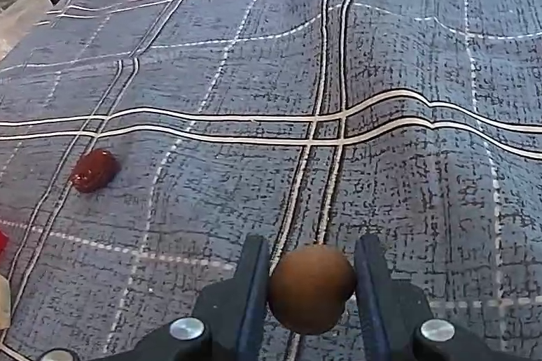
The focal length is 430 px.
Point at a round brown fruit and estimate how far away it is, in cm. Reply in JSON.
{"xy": [311, 289], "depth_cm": 10.7}
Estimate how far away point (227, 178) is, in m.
0.197
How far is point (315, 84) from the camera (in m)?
0.225
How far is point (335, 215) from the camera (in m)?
0.172
